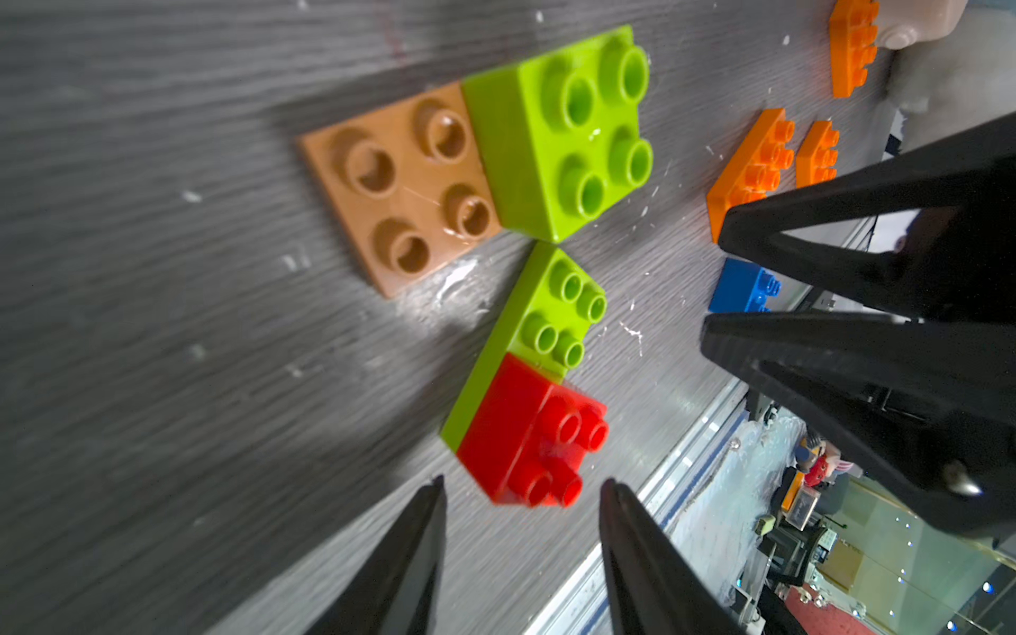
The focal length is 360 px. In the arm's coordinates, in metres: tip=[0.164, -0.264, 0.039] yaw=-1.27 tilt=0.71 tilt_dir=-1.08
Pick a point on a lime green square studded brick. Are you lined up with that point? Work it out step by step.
Lime green square studded brick: at (562, 130)
Going straight down, the gripper lands at: (463, 452)
Gap right in the image ≈ 0.006 m
Gap up in the image ≈ 0.086 m
Image right, in the arm's axes = (cos(yaw), sin(yaw)) = (cos(-1.27), sin(-1.27)) = (0.296, -0.955)
Image up, in the arm's axes = (-sin(yaw), cos(yaw)) = (0.955, 0.296)
Move = gap right * image right + gap up * image up = 0.006 * (0.296, -0.955) + 0.086 * (0.955, 0.296) = (0.084, 0.020) m
Goal = tip + move = (0.164, -0.264) + (0.084, 0.020) = (0.248, -0.244) m
Distance to move = sqrt(0.084^2 + 0.020^2) = 0.086 m
Lined up (within 0.02 m)? 0.086 >= 0.02, so no
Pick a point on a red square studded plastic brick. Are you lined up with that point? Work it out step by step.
Red square studded plastic brick: at (527, 440)
Going straight down, the gripper lands at: (463, 452)
Gap right in the image ≈ 0.001 m
Gap up in the image ≈ 0.023 m
Image right, in the arm's axes = (cos(yaw), sin(yaw)) = (cos(-1.27), sin(-1.27)) = (0.296, -0.955)
Image up, in the arm's axes = (-sin(yaw), cos(yaw)) = (0.955, 0.296)
Move = gap right * image right + gap up * image up = 0.001 * (0.296, -0.955) + 0.023 * (0.955, 0.296) = (0.022, 0.006) m
Goal = tip + move = (0.164, -0.264) + (0.022, 0.006) = (0.186, -0.258) m
Distance to move = sqrt(0.022^2 + 0.006^2) = 0.023 m
Lined up (within 0.02 m)? 0.023 >= 0.02, so no
